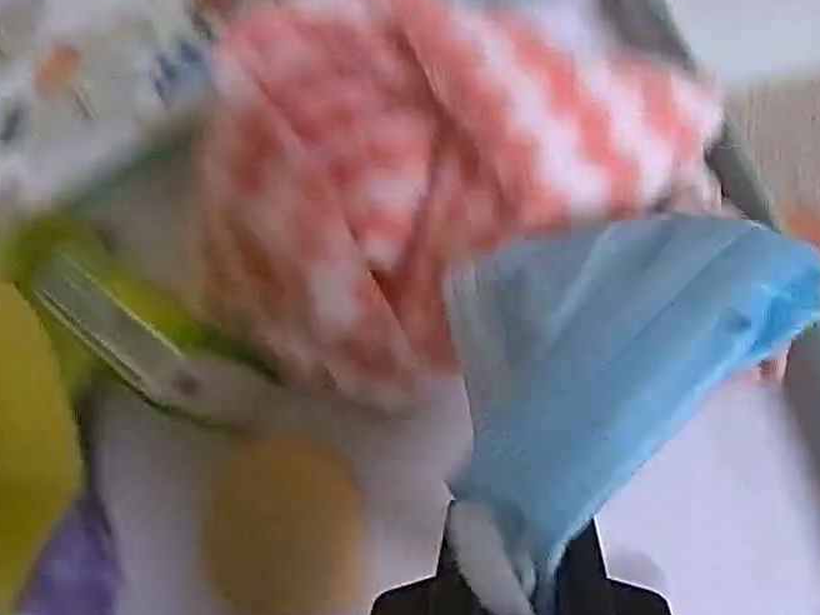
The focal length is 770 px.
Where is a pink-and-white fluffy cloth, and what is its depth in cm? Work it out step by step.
Location: (383, 136)
Edges: (384, 404), (500, 12)
Span in pixels = √((500 - 384)² + (404 - 12)²) = 409 px
Physical span ≈ 9.7 cm
Depth = focal length × physical span / span in pixels = 770 × 9.7 / 409 = 18.3 cm
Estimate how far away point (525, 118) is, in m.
0.161
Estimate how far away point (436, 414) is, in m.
0.207
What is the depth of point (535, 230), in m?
0.164
